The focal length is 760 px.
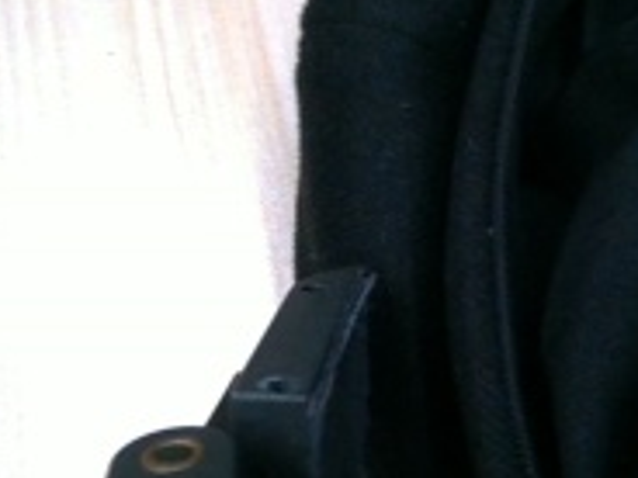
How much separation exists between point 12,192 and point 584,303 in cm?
12.5

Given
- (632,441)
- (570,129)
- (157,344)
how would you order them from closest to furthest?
(632,441)
(570,129)
(157,344)

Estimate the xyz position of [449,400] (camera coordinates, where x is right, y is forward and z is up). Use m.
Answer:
(0.016, 0.091, -0.020)

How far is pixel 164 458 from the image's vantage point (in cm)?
6.8

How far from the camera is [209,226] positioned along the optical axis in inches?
6.20

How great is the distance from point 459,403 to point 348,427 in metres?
0.015

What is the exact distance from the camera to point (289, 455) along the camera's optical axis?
6.9cm

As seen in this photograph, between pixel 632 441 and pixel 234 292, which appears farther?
pixel 234 292

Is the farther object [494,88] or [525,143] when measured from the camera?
[525,143]

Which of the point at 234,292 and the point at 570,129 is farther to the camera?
the point at 234,292

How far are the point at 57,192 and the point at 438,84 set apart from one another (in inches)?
3.80

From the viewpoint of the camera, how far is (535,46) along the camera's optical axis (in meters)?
0.097

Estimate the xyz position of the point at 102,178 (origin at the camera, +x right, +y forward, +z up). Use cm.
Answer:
(-4.4, 16.6, 1.2)

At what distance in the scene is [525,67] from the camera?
3.65 inches

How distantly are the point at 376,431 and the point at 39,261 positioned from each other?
94 millimetres

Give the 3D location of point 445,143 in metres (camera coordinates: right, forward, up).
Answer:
(0.017, 0.098, 0.012)

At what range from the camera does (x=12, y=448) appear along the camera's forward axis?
0.478 ft

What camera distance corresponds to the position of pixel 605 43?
11.4 centimetres

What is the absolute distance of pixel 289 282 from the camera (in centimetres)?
15.0

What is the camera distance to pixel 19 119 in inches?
6.90

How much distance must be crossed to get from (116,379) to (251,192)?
0.147 feet

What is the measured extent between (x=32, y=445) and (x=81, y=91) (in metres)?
0.076

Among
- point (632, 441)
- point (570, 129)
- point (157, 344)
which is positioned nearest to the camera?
point (632, 441)
